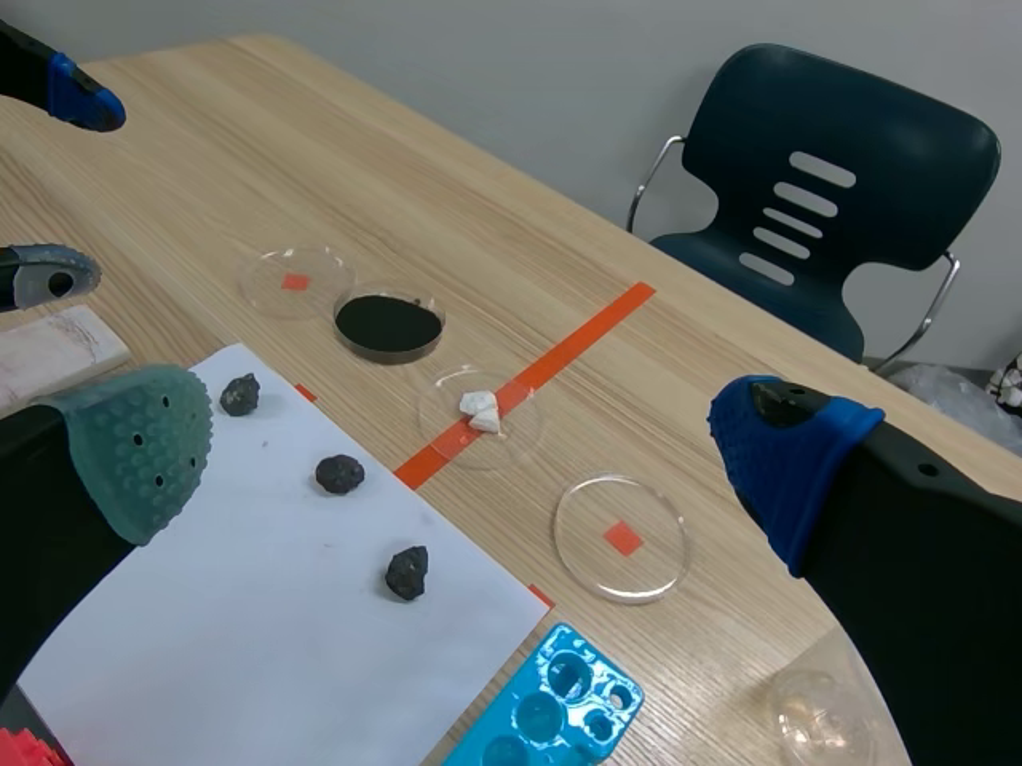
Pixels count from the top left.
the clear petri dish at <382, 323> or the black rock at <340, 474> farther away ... The clear petri dish
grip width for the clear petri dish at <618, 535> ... 9.0 centimetres
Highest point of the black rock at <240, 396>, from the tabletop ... 2.1 centimetres
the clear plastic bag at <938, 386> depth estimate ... 155.0 centimetres
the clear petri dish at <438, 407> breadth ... 9.2 centimetres
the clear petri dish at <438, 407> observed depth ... 45.4 centimetres
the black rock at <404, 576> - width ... 2.3 centimetres
